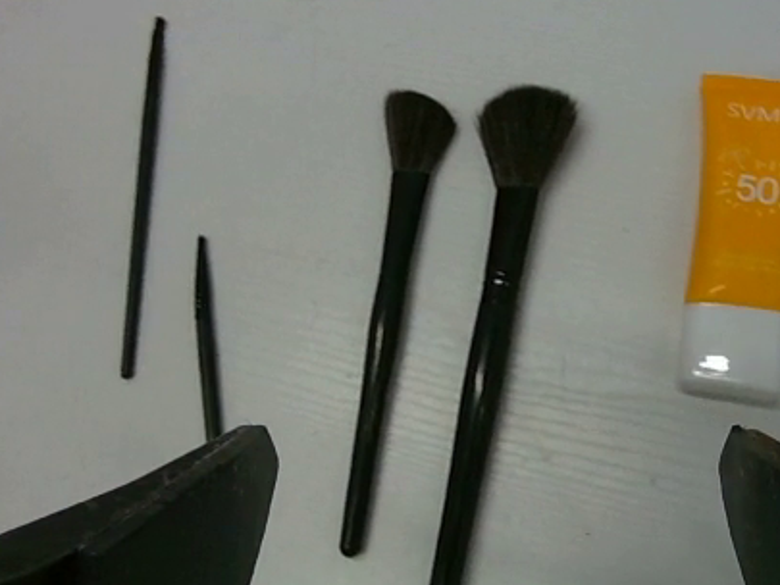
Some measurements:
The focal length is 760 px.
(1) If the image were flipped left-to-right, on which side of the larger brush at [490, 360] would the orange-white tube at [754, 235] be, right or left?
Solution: Left
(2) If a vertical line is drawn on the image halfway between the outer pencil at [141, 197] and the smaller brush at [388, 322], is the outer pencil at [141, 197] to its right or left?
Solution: Left
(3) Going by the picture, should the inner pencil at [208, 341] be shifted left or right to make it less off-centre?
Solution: Right
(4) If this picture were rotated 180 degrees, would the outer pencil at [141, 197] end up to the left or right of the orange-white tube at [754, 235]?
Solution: Right
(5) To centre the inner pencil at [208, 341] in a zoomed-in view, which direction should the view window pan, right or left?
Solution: Left
